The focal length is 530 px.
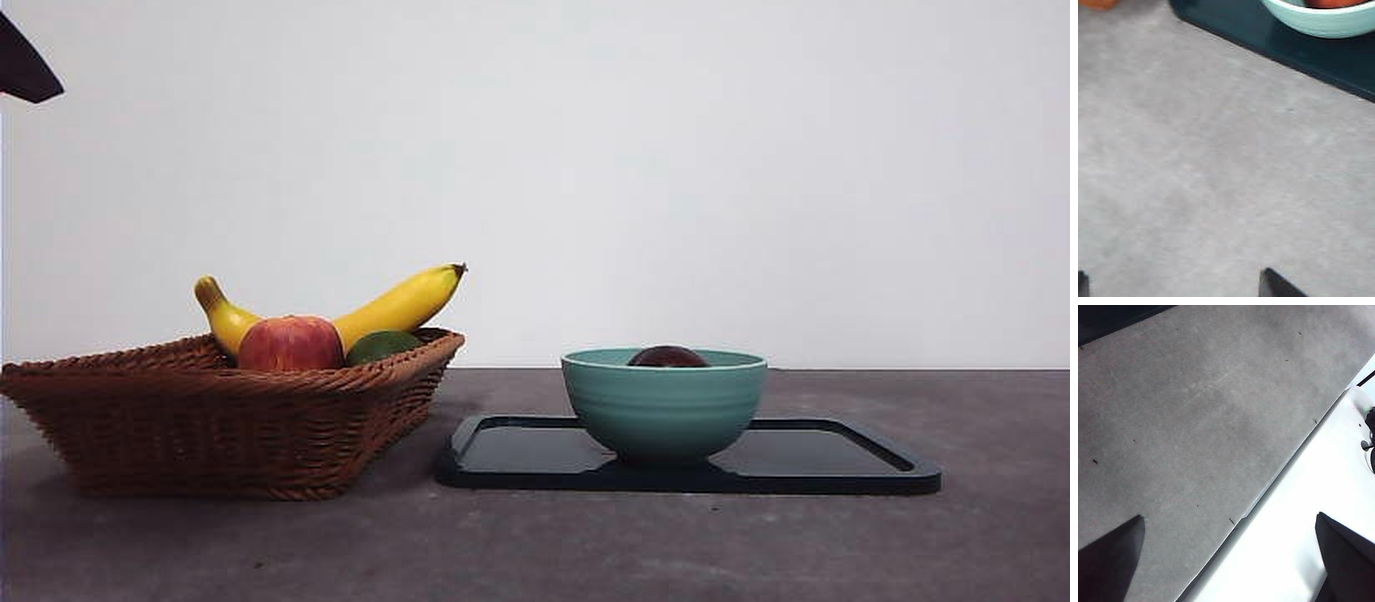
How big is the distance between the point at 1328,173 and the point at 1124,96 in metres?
0.16

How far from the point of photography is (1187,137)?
362mm

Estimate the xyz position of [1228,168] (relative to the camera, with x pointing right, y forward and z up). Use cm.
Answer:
(0.1, 34.5, -1.3)

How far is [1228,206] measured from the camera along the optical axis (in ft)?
1.09

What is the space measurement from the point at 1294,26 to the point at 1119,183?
15.5 centimetres

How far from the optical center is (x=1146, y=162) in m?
0.36

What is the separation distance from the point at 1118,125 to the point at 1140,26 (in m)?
0.09

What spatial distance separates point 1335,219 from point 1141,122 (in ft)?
0.49

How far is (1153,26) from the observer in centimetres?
41.4

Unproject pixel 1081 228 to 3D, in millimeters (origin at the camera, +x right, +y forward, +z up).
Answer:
(-98, 348, -54)

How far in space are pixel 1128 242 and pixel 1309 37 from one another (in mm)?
186

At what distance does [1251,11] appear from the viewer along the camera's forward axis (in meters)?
0.40

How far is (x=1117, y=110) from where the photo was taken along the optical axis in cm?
38.5

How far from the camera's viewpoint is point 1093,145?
376 millimetres

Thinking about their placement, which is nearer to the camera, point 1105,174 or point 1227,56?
point 1105,174

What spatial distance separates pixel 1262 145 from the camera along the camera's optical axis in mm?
348

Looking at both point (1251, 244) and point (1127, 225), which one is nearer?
point (1251, 244)

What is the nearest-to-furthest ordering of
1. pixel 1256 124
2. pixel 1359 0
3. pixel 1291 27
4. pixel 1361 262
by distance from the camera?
pixel 1361 262, pixel 1359 0, pixel 1256 124, pixel 1291 27

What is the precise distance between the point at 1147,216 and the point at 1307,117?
123mm

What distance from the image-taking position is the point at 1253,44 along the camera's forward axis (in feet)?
1.24

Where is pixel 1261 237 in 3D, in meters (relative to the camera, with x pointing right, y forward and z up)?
(0.021, 0.320, -0.054)

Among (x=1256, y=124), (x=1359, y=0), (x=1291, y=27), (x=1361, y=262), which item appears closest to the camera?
(x=1361, y=262)

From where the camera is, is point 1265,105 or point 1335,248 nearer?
point 1335,248
